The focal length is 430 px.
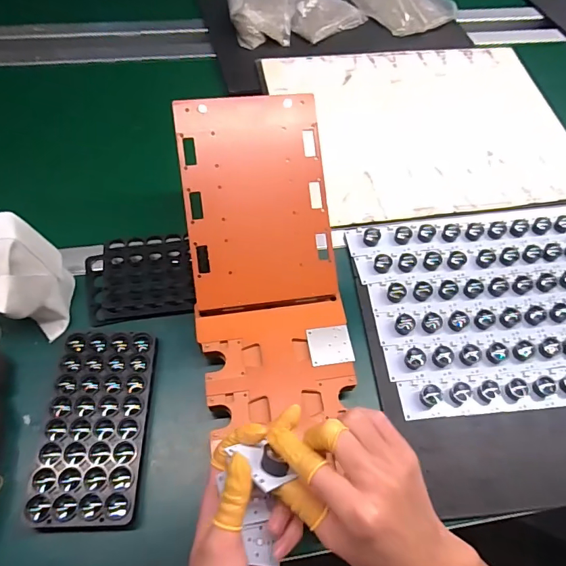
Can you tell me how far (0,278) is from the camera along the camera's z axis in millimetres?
422

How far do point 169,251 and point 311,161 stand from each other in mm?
213

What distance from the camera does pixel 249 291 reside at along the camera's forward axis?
484 millimetres

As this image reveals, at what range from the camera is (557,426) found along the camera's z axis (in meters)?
0.477

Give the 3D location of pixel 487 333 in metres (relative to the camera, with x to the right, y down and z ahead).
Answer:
(0.251, 0.063, 0.523)

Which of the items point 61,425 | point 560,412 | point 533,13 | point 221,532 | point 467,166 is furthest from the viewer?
point 533,13

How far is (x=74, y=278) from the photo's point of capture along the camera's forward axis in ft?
1.714

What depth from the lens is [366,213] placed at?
611 mm

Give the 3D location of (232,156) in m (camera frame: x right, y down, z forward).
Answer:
(-0.057, -0.141, 0.489)

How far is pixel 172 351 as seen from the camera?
502 millimetres

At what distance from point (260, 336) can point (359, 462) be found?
0.229 metres

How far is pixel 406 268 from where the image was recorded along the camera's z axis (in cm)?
55.7

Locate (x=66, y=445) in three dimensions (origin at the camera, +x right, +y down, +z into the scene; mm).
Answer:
(-214, 160, 420)

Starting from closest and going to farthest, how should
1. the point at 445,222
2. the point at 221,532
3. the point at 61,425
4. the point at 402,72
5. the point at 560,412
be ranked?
the point at 221,532 < the point at 61,425 < the point at 560,412 < the point at 445,222 < the point at 402,72

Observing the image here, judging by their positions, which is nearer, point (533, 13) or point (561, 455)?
point (561, 455)

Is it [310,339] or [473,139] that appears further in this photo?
[473,139]

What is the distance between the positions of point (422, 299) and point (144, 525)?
15.82 inches

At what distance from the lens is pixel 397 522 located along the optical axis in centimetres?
25.8

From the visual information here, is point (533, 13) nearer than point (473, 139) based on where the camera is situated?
No

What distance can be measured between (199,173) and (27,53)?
0.554 m

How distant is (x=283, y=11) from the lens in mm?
804

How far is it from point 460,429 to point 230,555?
297mm

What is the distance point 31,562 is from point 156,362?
21.4cm
